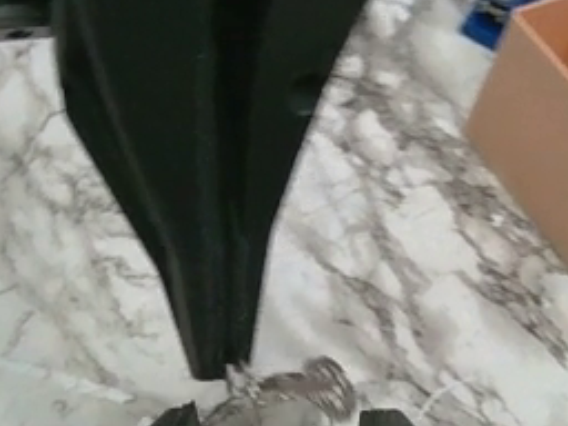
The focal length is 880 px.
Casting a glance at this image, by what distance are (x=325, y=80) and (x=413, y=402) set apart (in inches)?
10.62

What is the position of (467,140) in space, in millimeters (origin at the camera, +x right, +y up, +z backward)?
(106, 41, -510)

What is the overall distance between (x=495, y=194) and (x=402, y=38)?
125 millimetres

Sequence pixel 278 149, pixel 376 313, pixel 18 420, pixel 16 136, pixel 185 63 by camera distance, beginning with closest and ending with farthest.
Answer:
pixel 185 63 < pixel 278 149 < pixel 18 420 < pixel 376 313 < pixel 16 136

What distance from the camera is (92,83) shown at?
19.7 centimetres

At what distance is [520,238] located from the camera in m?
0.473

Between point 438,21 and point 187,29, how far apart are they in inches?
17.67

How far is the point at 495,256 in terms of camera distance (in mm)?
464

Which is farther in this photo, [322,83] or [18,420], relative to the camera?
[18,420]

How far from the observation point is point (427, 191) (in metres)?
0.483

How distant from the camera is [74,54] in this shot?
18.9 cm

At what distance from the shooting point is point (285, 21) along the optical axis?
150mm

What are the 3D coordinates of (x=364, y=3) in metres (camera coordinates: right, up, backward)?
(0.014, 0.035, -0.151)

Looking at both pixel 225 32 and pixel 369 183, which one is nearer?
pixel 225 32

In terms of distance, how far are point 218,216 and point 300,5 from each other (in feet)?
0.170

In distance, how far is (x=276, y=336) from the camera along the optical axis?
41.7 centimetres

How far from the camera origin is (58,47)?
0.633 ft

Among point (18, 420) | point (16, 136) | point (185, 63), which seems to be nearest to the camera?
point (185, 63)

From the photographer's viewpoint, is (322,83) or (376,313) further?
(376,313)

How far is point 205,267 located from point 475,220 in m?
0.315

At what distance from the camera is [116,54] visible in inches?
5.74

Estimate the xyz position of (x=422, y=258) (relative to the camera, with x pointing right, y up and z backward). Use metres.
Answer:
(0.073, -0.024, -0.456)

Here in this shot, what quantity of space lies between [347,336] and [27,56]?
0.239 meters
